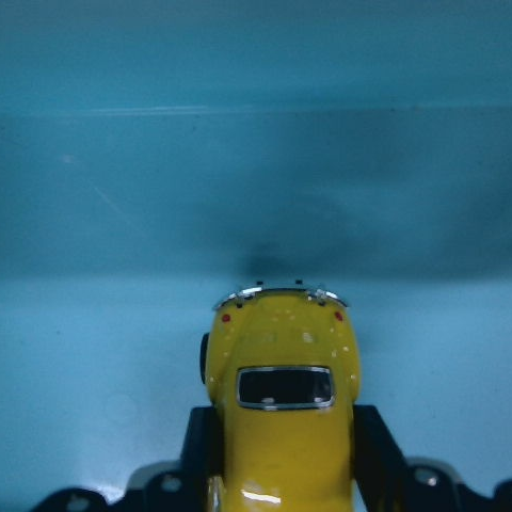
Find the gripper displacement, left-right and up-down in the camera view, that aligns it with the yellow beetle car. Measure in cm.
left: 0.3, then up: 3.2
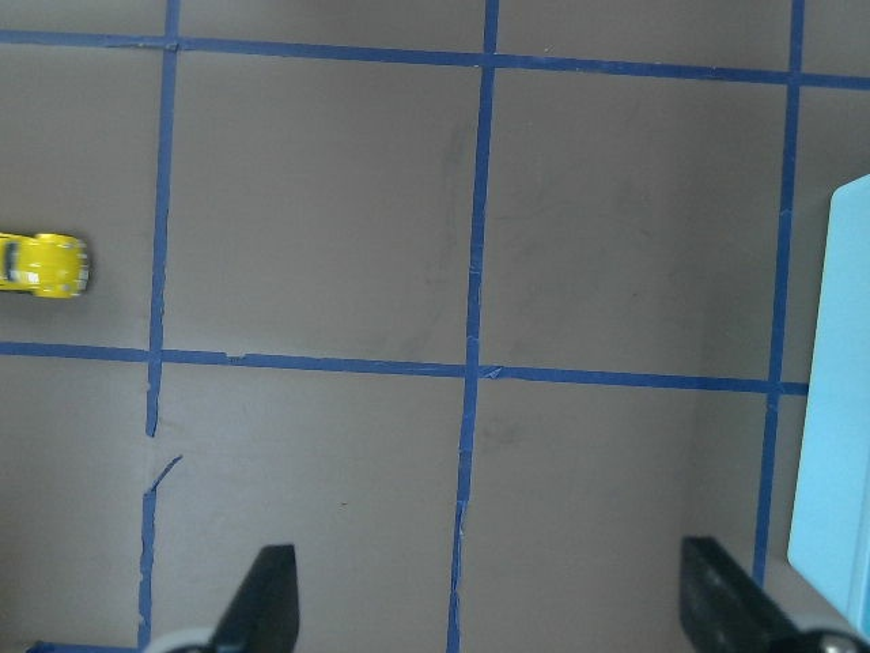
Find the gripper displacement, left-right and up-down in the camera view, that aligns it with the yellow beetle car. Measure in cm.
left: 30.1, then up: 7.6
